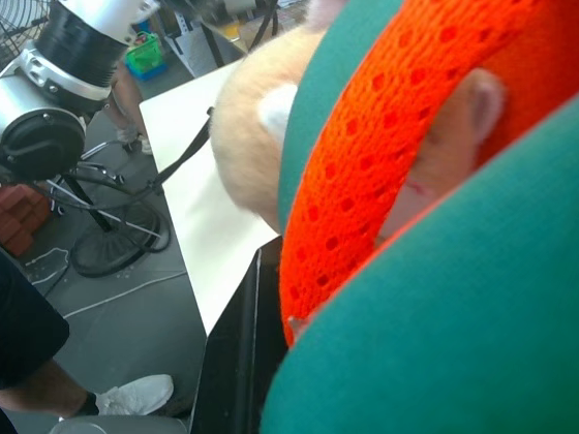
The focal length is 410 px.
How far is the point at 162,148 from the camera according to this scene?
1.762 ft

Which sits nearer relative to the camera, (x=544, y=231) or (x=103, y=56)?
(x=544, y=231)

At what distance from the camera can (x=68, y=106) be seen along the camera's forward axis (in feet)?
0.975

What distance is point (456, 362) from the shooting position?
4.7 centimetres

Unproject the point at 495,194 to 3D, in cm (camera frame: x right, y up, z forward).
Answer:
(2.4, 0.3, 4.8)

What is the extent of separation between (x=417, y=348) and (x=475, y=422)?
1.0 centimetres

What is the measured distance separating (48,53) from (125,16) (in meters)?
0.061

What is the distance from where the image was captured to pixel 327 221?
0.061 m

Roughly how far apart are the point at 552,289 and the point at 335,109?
36 mm

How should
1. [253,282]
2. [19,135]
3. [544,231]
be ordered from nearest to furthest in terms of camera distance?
[544,231], [253,282], [19,135]

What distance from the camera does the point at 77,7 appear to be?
0.272m

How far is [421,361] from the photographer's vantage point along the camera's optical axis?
0.156 feet

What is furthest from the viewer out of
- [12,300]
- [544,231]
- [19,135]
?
[12,300]

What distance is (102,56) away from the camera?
292 millimetres

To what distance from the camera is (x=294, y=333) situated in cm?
6.1

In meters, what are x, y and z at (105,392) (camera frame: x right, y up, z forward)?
(-0.425, -0.406, 0.922)

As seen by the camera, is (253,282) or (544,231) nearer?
(544,231)

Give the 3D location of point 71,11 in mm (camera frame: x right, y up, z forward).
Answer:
(-148, 140, 272)

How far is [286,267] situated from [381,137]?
0.024 metres

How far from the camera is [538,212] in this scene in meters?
0.046

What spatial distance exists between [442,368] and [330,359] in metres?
0.013

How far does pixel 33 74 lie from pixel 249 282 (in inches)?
11.82

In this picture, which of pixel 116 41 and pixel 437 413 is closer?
pixel 437 413
